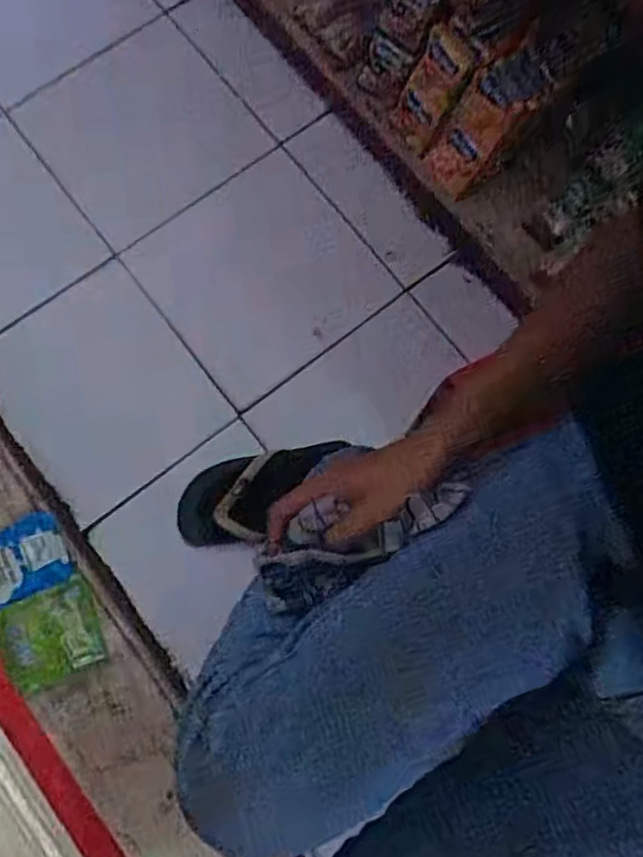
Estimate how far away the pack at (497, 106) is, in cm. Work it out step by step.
Opposite edges: (564, 34), (438, 184)
Actual size ≈ 24.5 cm
Size in the image = √((564 − 438)² + (184 − 34)²) = 196 px
Focal length ≈ 660 px
Distance = focal length × actual size / size in the image = 660 × 24.5 / 196 = 82.5 cm
